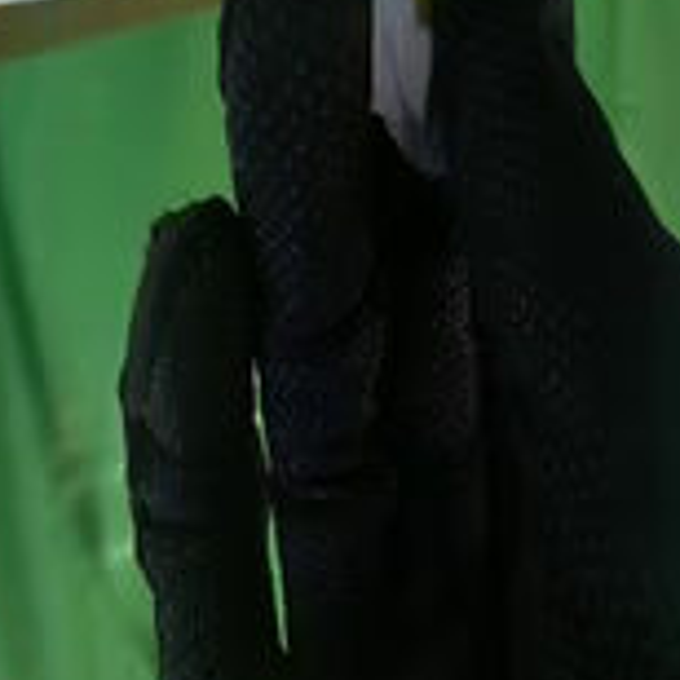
point-to-point distance the spot at column 6, row 33–the spot at column 664, row 165 (cm): 126.8
point-to-point distance the spot at column 611, row 24–the spot at column 642, row 121 (cm): 15.7
depth reading for the spot at column 611, row 24 (cm): 104.7
